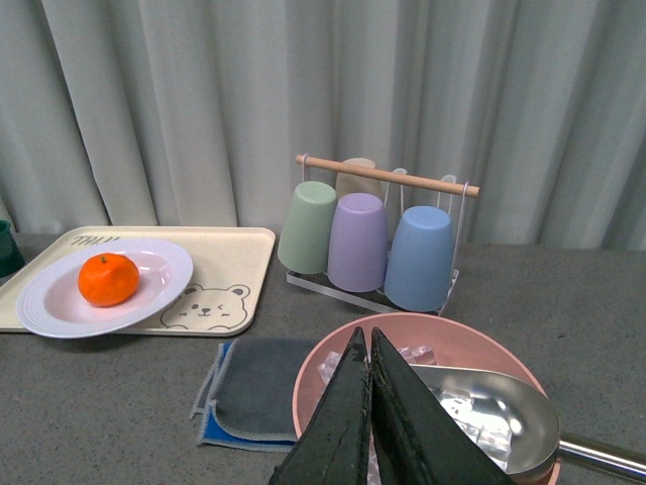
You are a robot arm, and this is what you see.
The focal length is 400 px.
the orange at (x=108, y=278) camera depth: 0.533 m.
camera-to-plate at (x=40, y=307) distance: 0.515 m.
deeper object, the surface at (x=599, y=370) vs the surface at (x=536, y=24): The surface at (x=536, y=24).
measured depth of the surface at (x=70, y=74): 0.571 m.
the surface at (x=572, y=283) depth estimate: 0.610 m.
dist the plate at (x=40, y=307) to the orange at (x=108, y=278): 0.089 m.
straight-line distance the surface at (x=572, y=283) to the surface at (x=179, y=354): 0.576 m.
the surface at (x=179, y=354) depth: 0.491 m.
